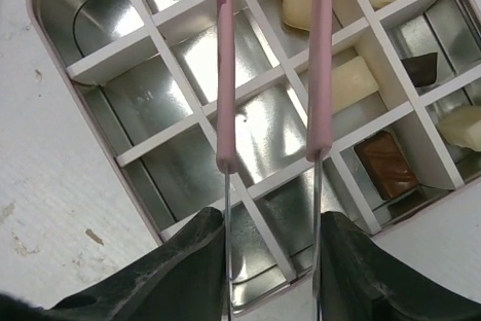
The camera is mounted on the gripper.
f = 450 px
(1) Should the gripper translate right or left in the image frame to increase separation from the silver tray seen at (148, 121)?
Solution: Right
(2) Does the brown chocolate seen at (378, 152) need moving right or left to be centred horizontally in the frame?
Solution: Left
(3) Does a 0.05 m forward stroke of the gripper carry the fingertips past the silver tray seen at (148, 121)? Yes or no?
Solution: No
